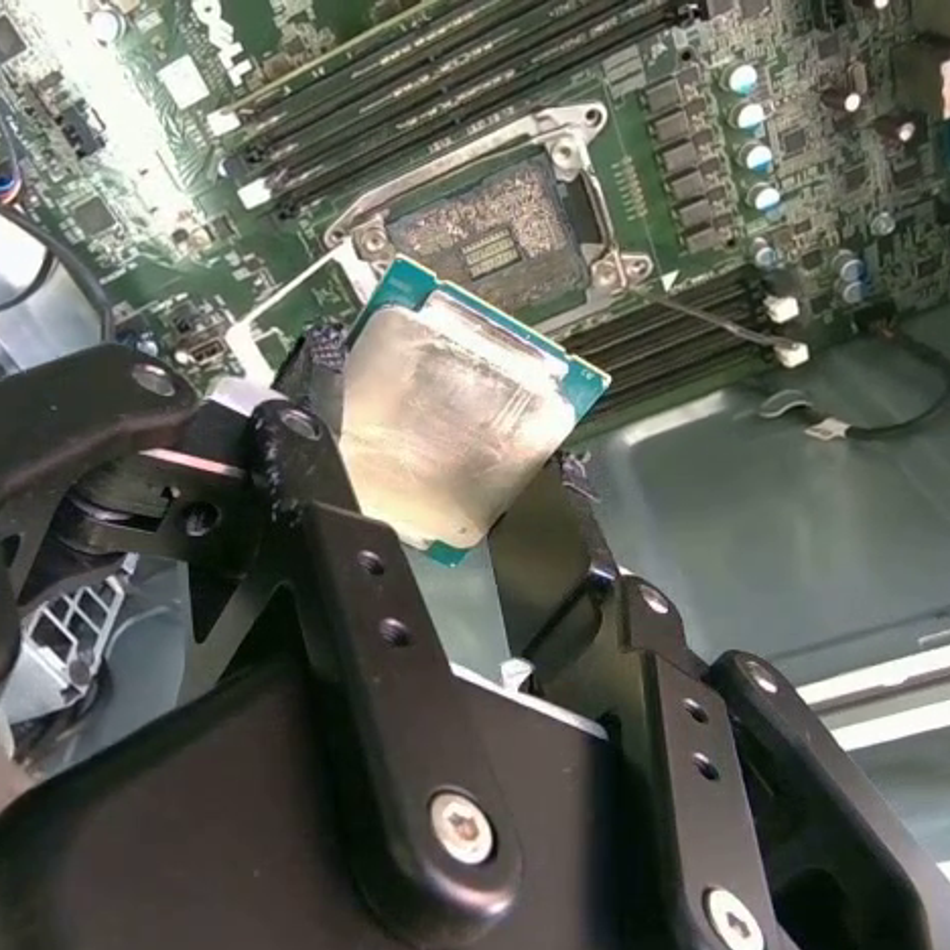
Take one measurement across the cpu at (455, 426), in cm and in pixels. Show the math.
Actual span: about 4.2 cm
Endpoints: (343, 358), (534, 474)
Apparent span = sqrt((534 - 343)^2 + (474 - 358)^2) = 223 px
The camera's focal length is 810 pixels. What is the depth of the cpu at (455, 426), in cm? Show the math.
Distance = focal length * actual span / apparent span = 810 * 4.2 / 223 = 15.3 cm
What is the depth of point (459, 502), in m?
0.155
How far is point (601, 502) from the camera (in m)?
0.303
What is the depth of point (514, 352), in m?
0.139
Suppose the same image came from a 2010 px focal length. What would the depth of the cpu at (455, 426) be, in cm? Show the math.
Distance = focal length * actual span / apparent span = 2010 * 4.2 / 223 = 37.9 cm
